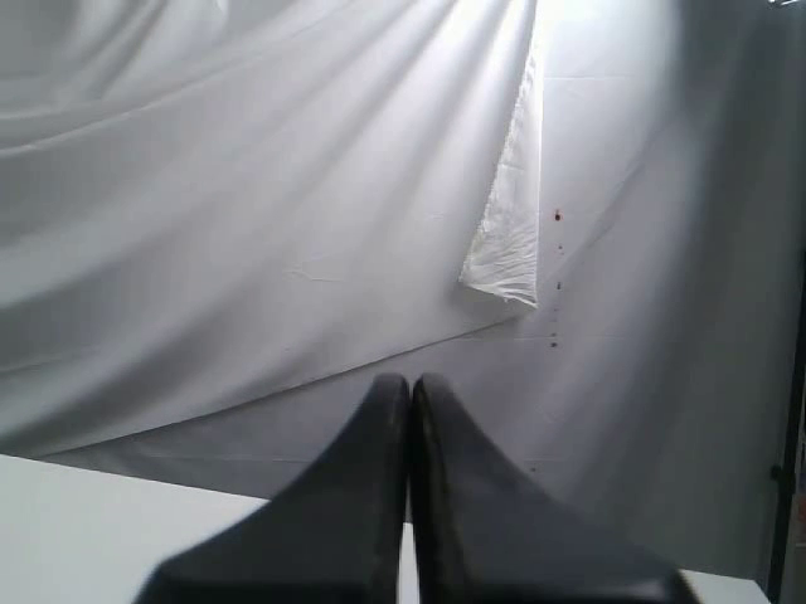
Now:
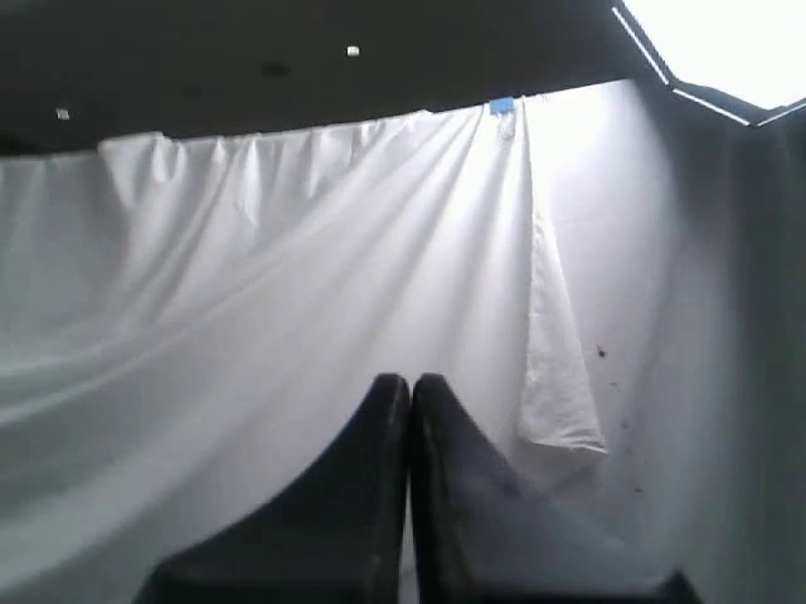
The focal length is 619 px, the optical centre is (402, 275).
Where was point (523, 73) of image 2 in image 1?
out of view
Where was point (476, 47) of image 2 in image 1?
out of view
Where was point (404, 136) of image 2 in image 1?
out of view
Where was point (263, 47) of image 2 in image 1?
out of view
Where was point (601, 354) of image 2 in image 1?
[557, 217]
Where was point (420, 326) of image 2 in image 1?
[386, 154]
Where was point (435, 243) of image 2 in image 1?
[419, 68]
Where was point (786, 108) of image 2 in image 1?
out of view
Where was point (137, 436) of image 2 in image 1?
[78, 207]
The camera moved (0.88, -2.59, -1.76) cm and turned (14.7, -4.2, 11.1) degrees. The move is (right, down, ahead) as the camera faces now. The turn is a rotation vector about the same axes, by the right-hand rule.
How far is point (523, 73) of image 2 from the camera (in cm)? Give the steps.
Same point in image 1: out of view, so can't triangulate
Depth ≈ 209.1 cm
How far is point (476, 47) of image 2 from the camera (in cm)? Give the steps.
Same point in image 1: out of view, so can't triangulate
Depth ≈ 209.1 cm
